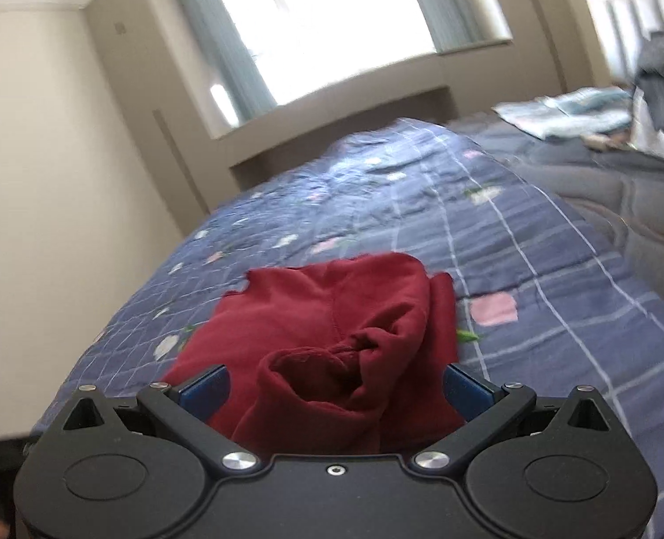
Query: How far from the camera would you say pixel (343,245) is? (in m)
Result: 0.463 metres
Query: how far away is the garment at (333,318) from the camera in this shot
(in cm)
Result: 25.8 centimetres
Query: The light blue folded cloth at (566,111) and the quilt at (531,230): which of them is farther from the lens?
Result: the light blue folded cloth
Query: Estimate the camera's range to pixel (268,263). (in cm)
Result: 55.9 centimetres
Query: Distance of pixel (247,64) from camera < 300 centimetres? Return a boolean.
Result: true
